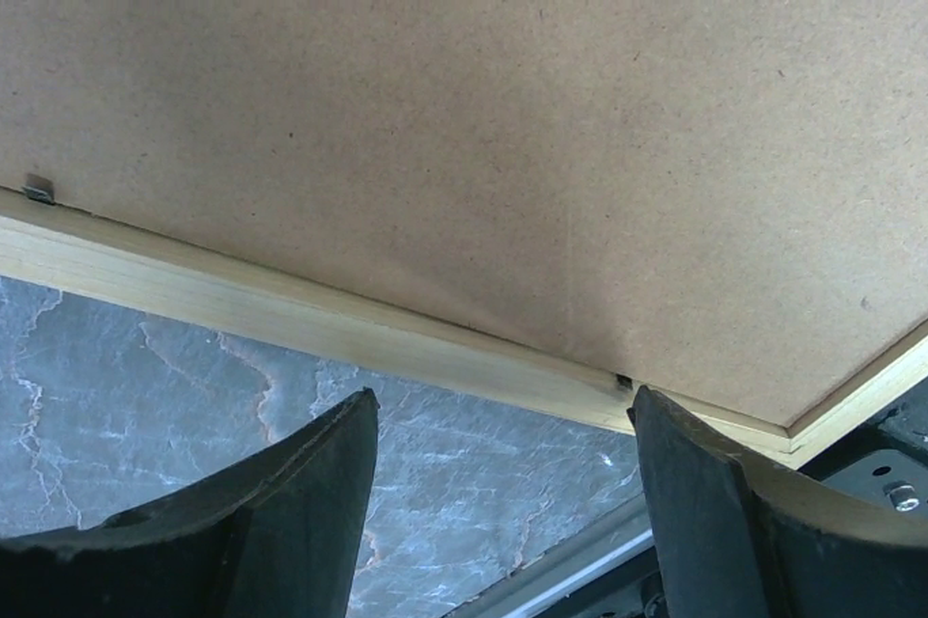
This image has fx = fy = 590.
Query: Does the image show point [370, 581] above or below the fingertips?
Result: below
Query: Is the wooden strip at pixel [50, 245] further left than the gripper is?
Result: yes
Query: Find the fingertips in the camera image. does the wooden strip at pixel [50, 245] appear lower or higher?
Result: higher
